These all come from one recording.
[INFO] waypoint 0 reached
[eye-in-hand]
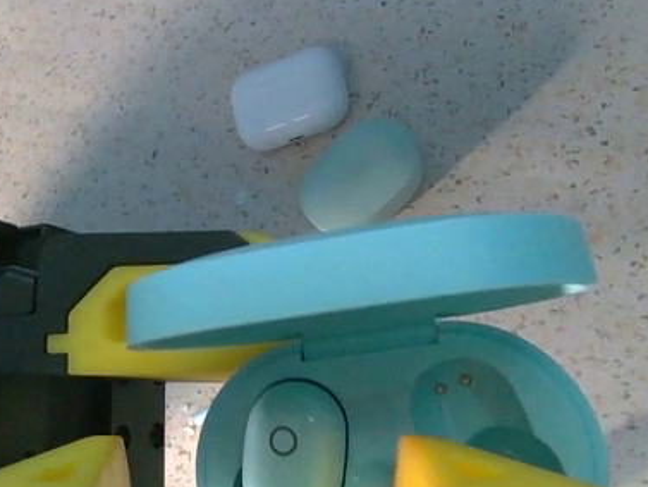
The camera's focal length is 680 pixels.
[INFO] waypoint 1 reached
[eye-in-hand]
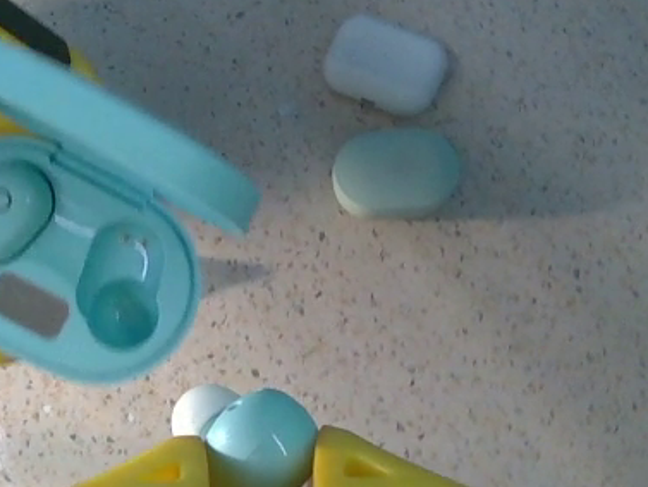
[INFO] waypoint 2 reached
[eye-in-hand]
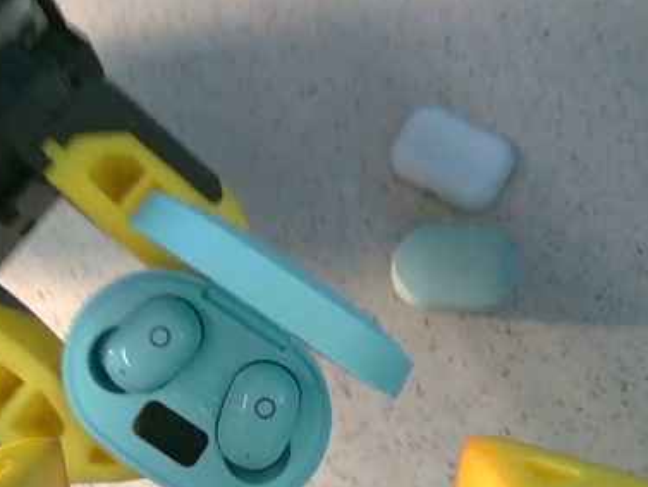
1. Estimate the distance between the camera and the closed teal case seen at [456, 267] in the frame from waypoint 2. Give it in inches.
13
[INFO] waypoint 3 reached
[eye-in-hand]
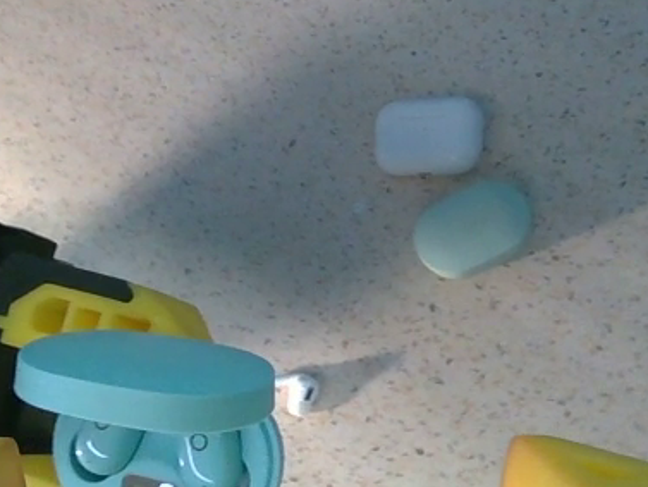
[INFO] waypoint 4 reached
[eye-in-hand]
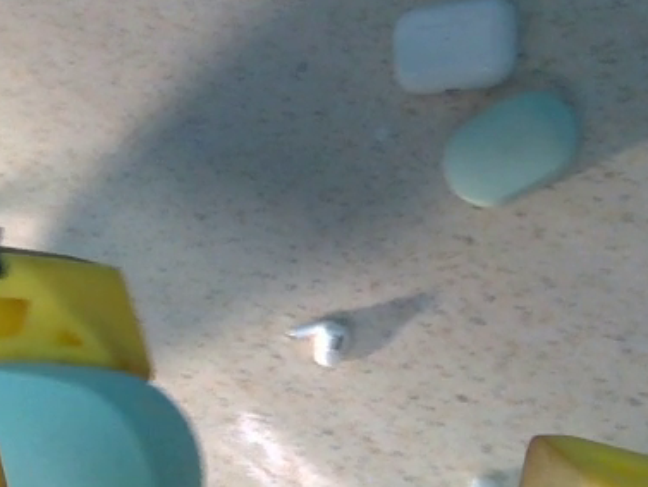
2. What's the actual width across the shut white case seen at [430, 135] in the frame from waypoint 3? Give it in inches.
2
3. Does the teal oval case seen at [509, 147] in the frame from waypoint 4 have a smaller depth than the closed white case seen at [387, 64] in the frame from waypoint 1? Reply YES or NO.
YES
